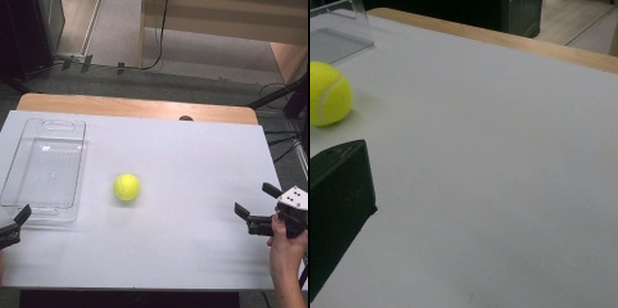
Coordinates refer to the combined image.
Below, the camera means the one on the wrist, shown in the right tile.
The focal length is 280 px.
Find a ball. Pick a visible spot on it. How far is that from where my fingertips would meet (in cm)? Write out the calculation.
Where the fingertips would meet: at (512, 169), depth ≈ 11.2 cm
Ball: at (318, 94), depth ≈ 27.3 cm
Forward = object depth - fingertip depth = 27.3 - 11.2 = 16.1 cm
Right of the fingertips ≈ -17.8 cm
Down from the fingertips ≈ -6.5 cm
Straight-line distance = sqrt(forward^2 + right^2 + down^2) = sqrt(16.1^2 + (-17.8)^2 + (-6.5)^2) = 24.9 cm
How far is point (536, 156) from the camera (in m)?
0.264
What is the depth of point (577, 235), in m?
0.202
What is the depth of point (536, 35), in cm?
218.6
